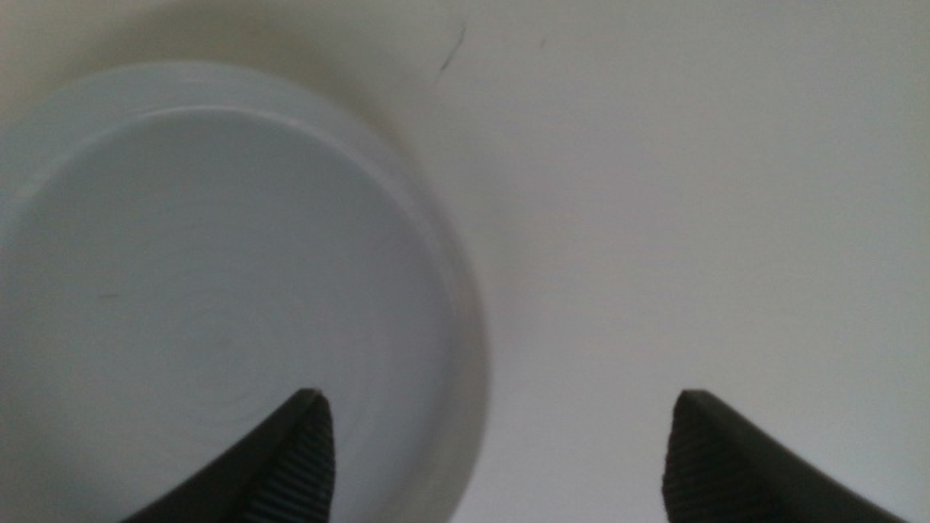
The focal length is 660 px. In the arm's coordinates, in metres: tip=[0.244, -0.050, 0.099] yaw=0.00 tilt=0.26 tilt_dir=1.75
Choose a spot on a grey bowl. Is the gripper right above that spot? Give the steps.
Grey bowl: pixel (204, 304)
Where the gripper would land: (496, 340)
Offset right in the picture ≈ -0.092 m
Offset up in the picture ≈ 0.012 m
Picture right, in the arm's axes = (cos(yaw), sin(yaw)) = (cos(0.00), sin(0.00)) = (1.000, 0.000)
Picture up, in the arm's axes = (-sin(yaw), cos(yaw)) = (0.000, 1.000)
Move = offset right · picture right + offset up · picture up = -0.092 · (1.000, 0.000) + 0.012 · (0.000, 1.000) = (-0.092, 0.012) m
New position = tip + move = (0.244, -0.050) + (-0.092, 0.012) = (0.152, -0.038) m
Distance to move = √((-0.092)² + 0.012²) = 0.093 m
Lined up (within 0.02 m)? 0.093 ≥ 0.02, so no
